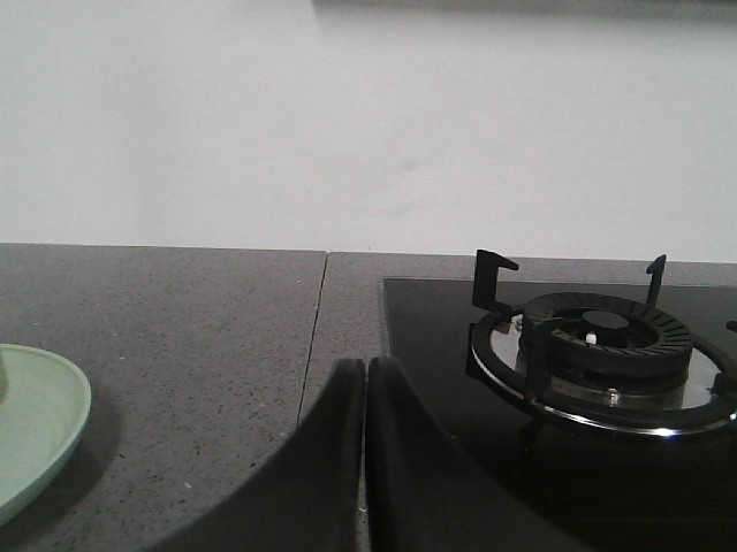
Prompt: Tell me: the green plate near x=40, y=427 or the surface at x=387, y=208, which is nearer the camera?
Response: the green plate near x=40, y=427

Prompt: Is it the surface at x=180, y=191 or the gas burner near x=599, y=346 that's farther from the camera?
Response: the surface at x=180, y=191

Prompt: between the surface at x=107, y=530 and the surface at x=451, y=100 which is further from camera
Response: the surface at x=451, y=100

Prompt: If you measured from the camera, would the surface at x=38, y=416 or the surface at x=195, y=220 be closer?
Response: the surface at x=38, y=416

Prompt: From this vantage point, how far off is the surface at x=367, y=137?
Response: 62.7 centimetres

